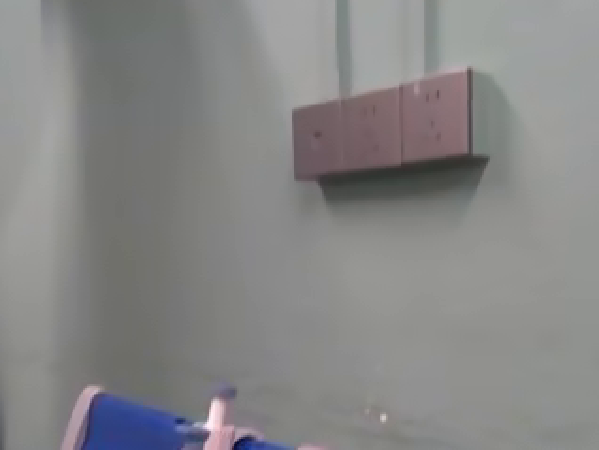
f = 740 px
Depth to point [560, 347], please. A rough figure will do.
70 centimeters

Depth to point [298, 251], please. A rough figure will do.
98 centimeters

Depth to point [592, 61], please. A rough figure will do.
69 centimeters

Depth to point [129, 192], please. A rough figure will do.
130 centimeters

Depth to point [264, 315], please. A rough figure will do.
102 centimeters

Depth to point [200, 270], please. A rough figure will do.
114 centimeters

